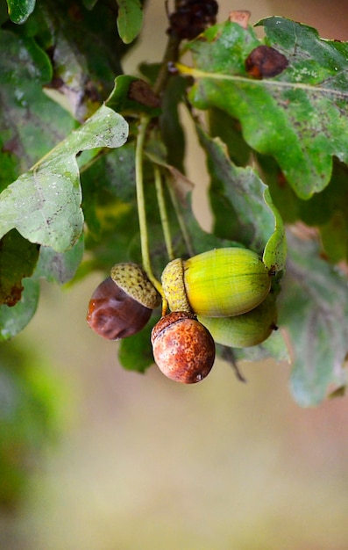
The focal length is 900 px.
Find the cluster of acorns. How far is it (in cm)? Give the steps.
Pixel: (192, 306)
Opposite edges: (87, 318), (274, 300)
Size in pixels = sqrt((274 - 87)**2 + (318 - 300)**2) = 188 px
Actual size ~ 4.7 cm
Distance from the camera = focal length * actual size / size in pixels = 900 * 4.7 / 188 = 22.5 cm
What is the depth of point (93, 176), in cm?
28.0
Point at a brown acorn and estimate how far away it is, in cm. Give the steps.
Pixel: (122, 302)
Opposite edges: (100, 335), (143, 270)
Size in pixels = sqrt((143 - 100)**2 + (335 - 270)**2) = 78 px
Actual size ~ 2.0 cm
Distance from the camera = focal length * actual size / size in pixels = 900 * 2.0 / 78 = 23.1 cm
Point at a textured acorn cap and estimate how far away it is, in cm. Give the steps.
Pixel: (175, 286)
Opposite edges: (171, 261), (180, 310)
Size in pixels = sqrt((180 - 171)**2 + (310 - 261)**2) = 50 px
Actual size ~ 1.3 cm
Distance from the camera = focal length * actual size / size in pixels = 900 * 1.3 / 50 = 23.4 cm
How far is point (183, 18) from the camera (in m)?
0.294
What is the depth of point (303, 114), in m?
0.255
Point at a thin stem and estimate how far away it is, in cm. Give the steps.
Pixel: (142, 203)
Opposite edges: (140, 119), (161, 294)
Size in pixels = sqrt((161 - 140)**2 + (294 - 119)**2) = 176 px
Actual size ~ 4.9 cm
Distance from the camera = focal length * actual size / size in pixels = 900 * 4.9 / 176 = 25.1 cm
